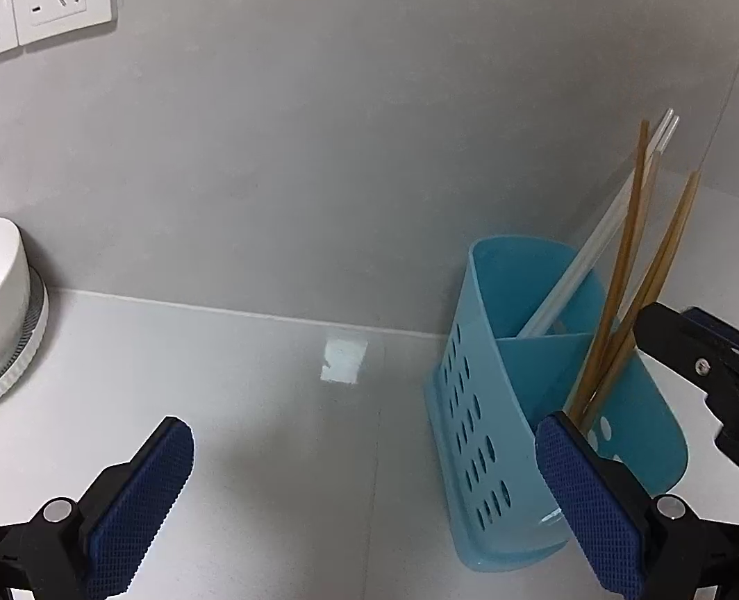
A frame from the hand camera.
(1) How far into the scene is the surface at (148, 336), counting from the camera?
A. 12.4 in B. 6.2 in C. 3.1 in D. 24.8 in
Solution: A
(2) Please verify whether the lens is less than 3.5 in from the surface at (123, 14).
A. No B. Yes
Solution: A
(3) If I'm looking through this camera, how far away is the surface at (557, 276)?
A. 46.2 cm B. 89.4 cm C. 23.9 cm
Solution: C
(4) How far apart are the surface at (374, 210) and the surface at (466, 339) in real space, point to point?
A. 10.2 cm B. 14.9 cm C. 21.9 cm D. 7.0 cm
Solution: A
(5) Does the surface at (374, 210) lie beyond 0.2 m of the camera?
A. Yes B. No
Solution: A
